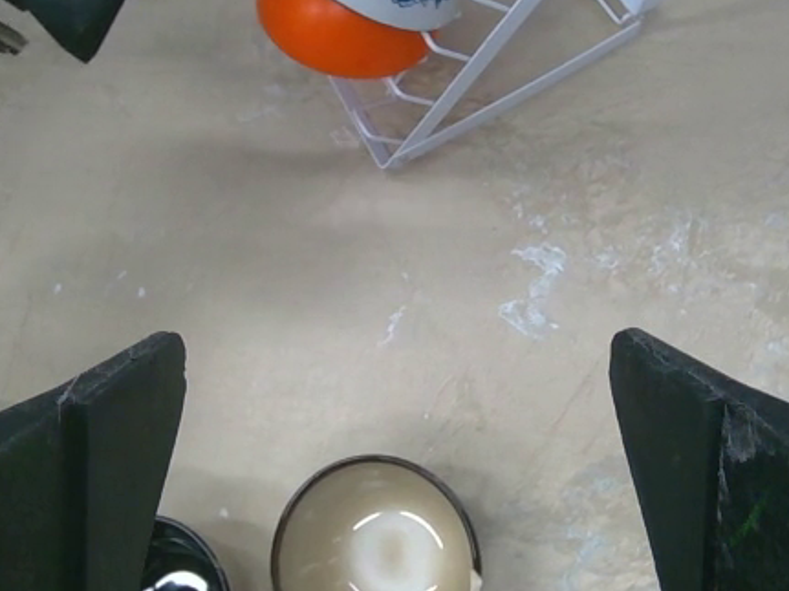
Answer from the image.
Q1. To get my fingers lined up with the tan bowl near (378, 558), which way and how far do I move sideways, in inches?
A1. Left 0.5 in

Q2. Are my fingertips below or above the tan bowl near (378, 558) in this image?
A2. Above

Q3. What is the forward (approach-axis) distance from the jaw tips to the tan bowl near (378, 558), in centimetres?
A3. Roughly 4.8 cm

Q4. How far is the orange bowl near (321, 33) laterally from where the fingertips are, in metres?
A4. Left 0.041 m

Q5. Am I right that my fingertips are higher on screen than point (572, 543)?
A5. Yes

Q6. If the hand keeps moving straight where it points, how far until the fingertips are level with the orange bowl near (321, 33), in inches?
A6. Roughly 10.3 in

